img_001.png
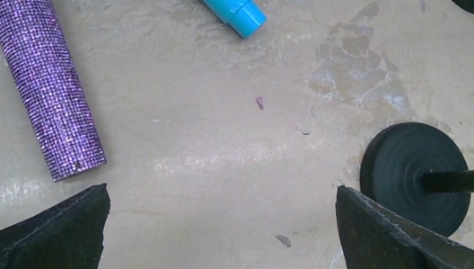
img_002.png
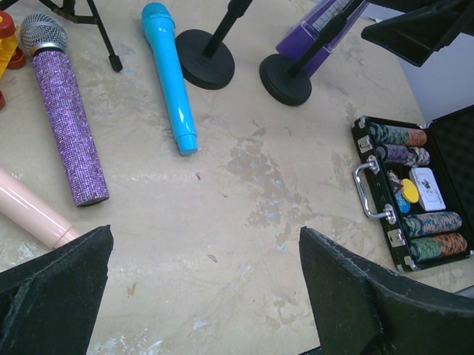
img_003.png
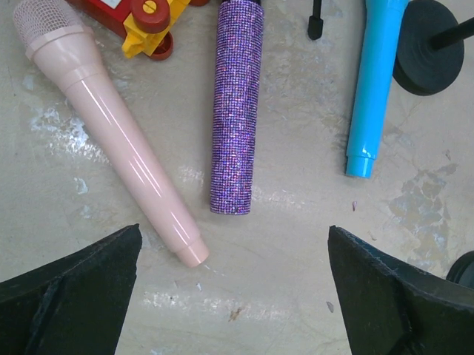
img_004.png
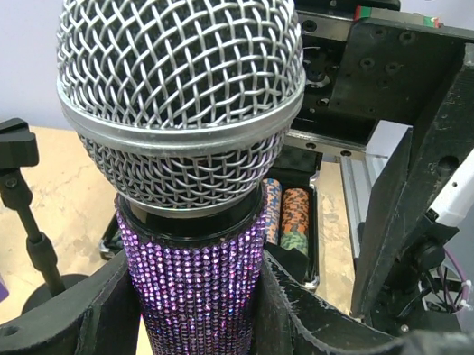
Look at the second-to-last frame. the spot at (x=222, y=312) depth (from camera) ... 30.7 centimeters
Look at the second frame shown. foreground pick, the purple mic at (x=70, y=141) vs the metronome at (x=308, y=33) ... the purple mic
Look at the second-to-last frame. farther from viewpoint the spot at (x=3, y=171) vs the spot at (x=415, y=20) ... the spot at (x=415, y=20)
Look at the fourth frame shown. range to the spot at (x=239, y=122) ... 7.1 centimeters
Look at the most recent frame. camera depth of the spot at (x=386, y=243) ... 17.0 centimeters
